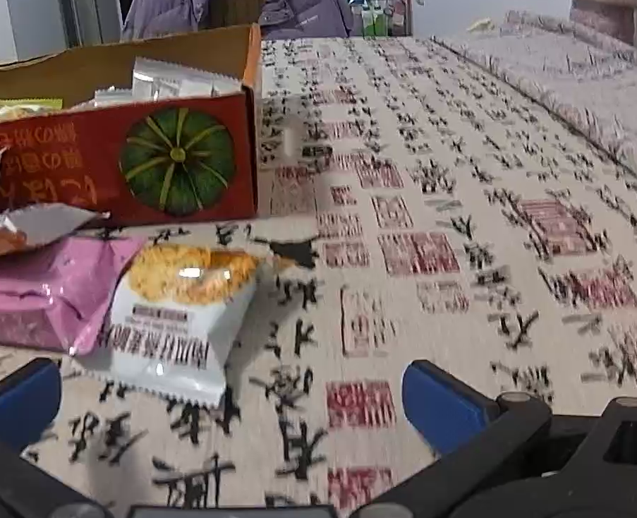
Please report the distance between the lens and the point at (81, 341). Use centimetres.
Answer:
approximately 17.5 centimetres
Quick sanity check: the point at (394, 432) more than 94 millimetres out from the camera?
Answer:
yes
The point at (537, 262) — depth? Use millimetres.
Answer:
approximately 235 millimetres
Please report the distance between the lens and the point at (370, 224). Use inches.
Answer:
approximately 10.5 inches
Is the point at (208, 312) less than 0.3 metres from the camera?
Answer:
yes
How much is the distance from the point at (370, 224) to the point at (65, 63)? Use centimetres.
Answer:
approximately 33.5 centimetres
